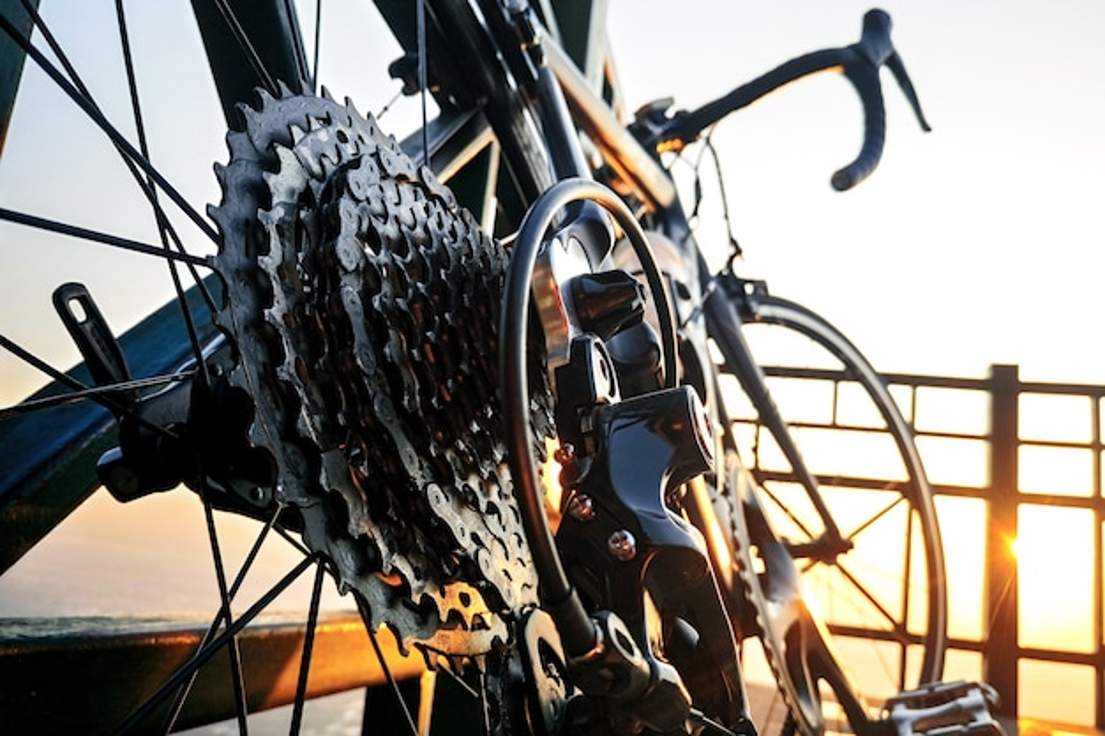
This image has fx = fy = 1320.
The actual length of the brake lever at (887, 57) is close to 0.12 metres.
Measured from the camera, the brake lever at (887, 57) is 1.20 metres away.
